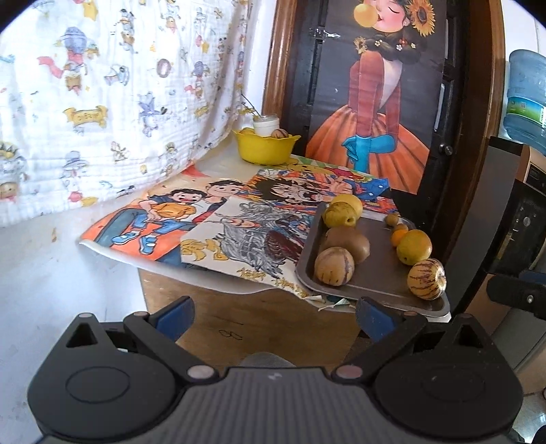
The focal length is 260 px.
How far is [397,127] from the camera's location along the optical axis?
99.4 centimetres

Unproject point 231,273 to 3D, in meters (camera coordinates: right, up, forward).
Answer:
(-0.045, -0.039, 0.259)

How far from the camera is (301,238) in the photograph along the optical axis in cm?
38.3

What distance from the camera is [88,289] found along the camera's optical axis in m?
0.315

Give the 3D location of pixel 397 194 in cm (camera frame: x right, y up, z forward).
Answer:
(60.7, 21.0, 114.1)

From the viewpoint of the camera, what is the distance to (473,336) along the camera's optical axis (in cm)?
6.6

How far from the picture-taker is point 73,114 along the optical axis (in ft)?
0.649

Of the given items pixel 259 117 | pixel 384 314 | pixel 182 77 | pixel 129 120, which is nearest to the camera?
pixel 384 314

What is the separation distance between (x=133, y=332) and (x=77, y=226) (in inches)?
12.35

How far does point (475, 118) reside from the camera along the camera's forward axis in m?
0.761

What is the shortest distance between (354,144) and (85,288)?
3.688 ft

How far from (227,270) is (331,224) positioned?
0.676 ft

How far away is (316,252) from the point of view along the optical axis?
351mm

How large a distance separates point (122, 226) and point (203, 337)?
0.304 meters

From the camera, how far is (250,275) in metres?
0.263

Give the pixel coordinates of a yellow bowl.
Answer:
[264,148]

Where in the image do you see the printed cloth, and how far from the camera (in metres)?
(102,102), 0.235 metres

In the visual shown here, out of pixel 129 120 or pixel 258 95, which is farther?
pixel 258 95

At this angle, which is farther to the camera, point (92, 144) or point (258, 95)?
point (258, 95)
